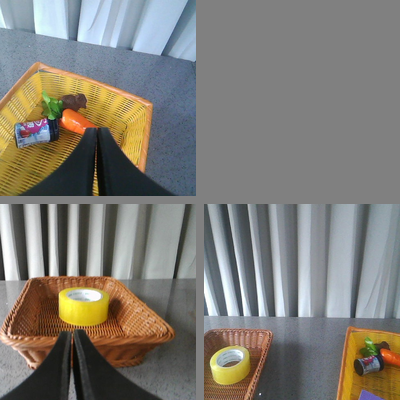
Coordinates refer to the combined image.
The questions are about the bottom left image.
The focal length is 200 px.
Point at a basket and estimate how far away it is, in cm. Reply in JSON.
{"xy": [13, 322], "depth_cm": 31.2}
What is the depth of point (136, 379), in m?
0.29
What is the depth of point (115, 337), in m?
0.27
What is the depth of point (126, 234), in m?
0.75
